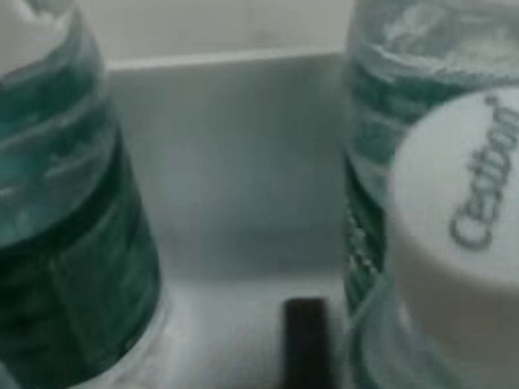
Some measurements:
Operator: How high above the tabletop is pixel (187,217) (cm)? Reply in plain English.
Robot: Measured up from the tabletop, pixel (187,217) is at 1.8 cm.
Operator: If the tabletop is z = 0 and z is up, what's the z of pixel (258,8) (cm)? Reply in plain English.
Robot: Measured up from the tabletop, pixel (258,8) is at 0.0 cm.
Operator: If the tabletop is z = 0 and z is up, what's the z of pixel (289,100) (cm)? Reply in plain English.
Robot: Pixel (289,100) is 6.2 cm above the tabletop.
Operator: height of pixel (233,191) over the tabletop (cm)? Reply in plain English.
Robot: Pixel (233,191) is 2.7 cm above the tabletop.
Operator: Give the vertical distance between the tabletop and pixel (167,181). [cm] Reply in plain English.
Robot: Measured up from the tabletop, pixel (167,181) is at 3.5 cm.
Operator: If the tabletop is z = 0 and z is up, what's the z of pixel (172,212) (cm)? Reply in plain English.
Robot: Pixel (172,212) is 2.1 cm above the tabletop.
